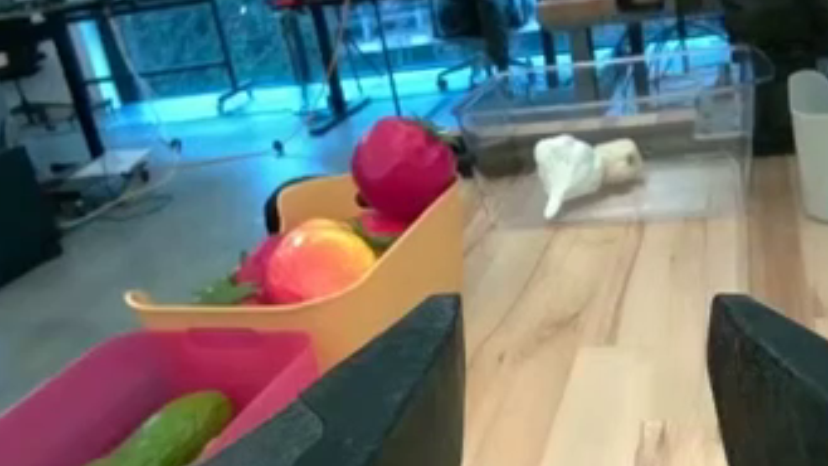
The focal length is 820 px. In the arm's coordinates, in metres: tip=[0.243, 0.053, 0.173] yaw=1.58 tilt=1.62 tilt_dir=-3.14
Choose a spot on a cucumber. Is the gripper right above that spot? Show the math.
Cucumber: pixel (159, 449)
Going straight down, the gripper lands: below the picture
Gap right in the picture ≈ -0.195 m
Gap up in the picture ≈ 0.218 m
Picture right, in the arm's axes = (cos(yaw), sin(yaw)) = (cos(1.58), sin(1.58)) = (-0.009, 1.000)
Picture up, in the arm's axes = (-sin(yaw), cos(yaw)) = (-1.000, -0.009)
Move = gap right × picture right + gap up × picture up = -0.195 × (-0.009, 1.000) + 0.218 × (-1.000, -0.009) = (-0.216, -0.197) m
Target = tip + move = (0.243, 0.053) + (-0.216, -0.197) = (0.027, -0.144) m
Length of the move = √((-0.216)² + (-0.197)²) = 0.292 m
Lined up (within 0.02 m)? 0.292 ≥ 0.02, so no
